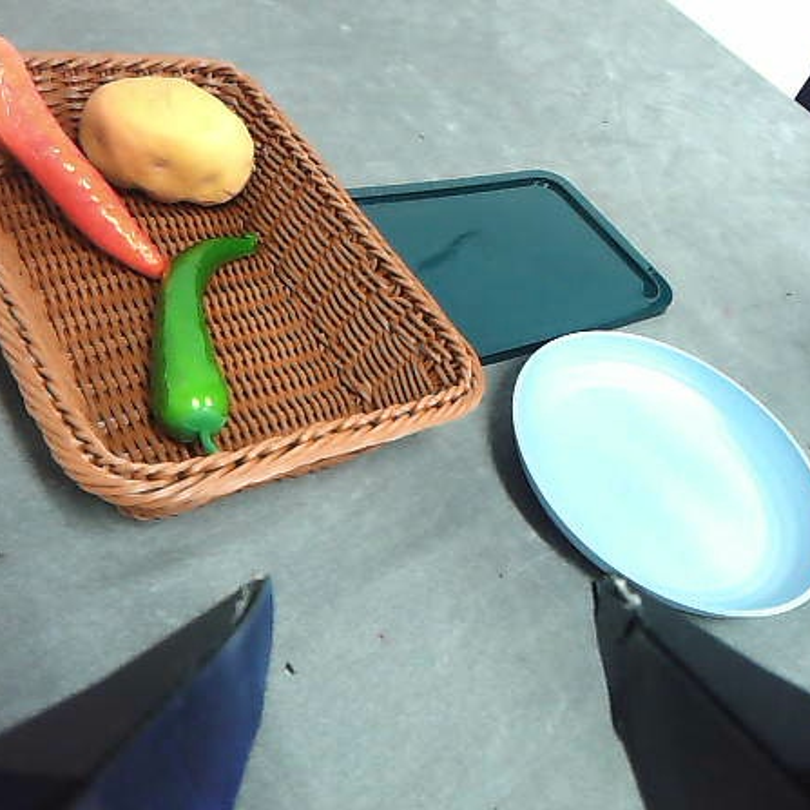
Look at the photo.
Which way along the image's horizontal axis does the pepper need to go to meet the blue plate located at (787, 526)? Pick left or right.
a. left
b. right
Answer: b.
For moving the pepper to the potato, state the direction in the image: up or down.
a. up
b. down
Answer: a.
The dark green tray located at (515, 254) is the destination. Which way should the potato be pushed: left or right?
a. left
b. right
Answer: b.
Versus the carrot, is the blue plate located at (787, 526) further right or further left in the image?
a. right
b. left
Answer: a.
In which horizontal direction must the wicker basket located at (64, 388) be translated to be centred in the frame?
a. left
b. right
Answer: b.
